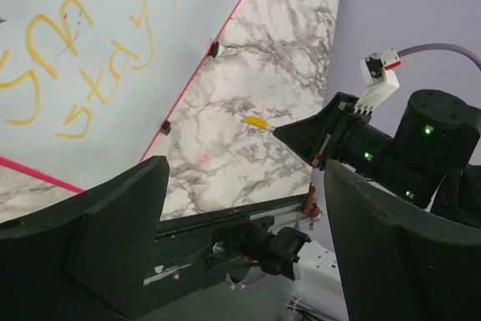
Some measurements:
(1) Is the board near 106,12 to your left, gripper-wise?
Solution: yep
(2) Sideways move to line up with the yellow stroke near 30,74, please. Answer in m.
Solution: 0.153 m to the left
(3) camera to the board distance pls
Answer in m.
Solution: about 0.272 m
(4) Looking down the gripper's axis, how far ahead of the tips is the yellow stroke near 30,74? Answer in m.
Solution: about 0.093 m
